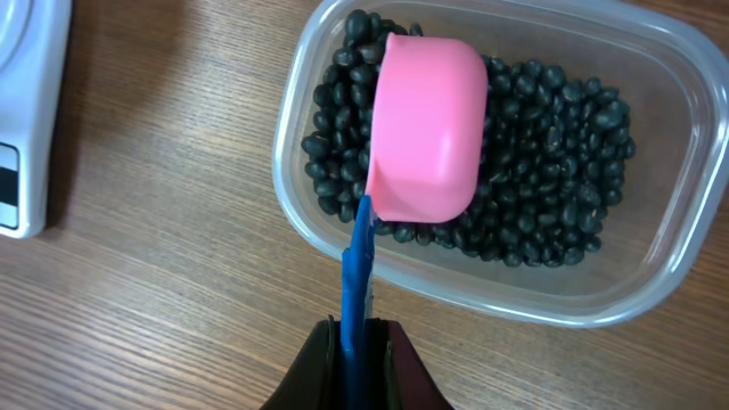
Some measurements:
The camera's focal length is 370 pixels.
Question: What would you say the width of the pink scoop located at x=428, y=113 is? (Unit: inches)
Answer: My estimate is 1.5 in.

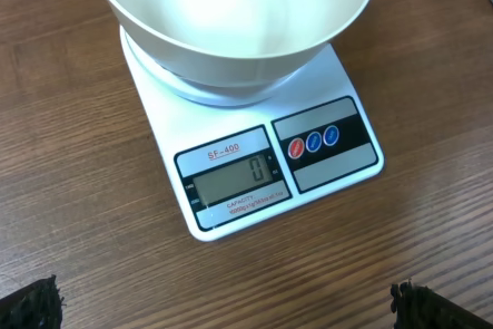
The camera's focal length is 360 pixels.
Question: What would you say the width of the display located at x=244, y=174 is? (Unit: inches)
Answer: My estimate is 0.8 in.

